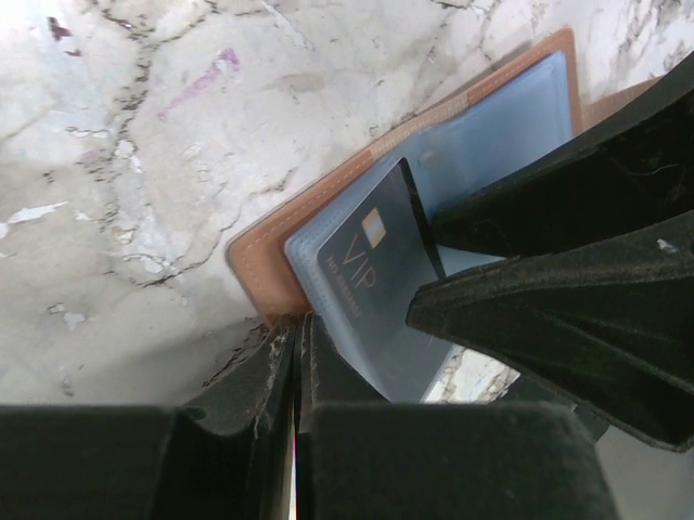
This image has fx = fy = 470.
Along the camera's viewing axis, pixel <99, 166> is 4.3 inches out.
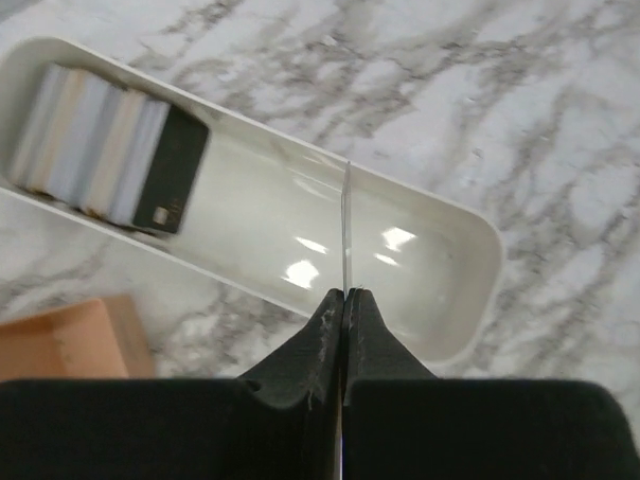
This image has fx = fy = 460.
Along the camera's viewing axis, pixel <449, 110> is 14.4 inches out.
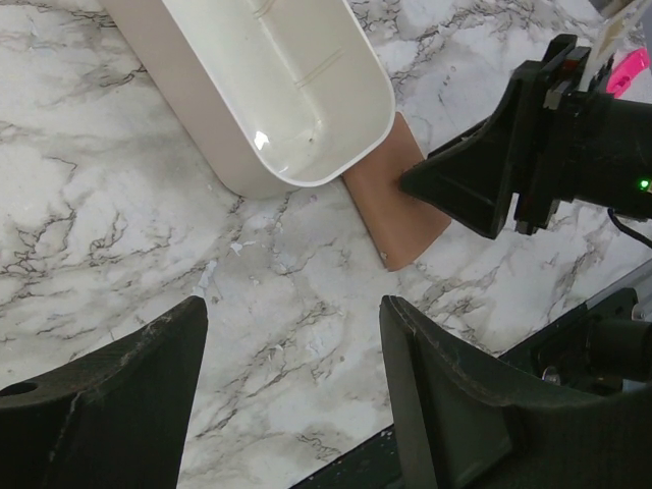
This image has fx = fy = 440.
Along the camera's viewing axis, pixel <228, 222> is 11.7 inches out.
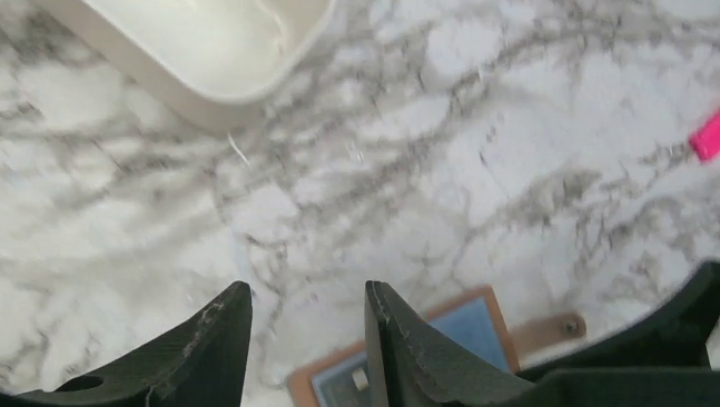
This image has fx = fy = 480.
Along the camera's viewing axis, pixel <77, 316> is 10.5 inches out.
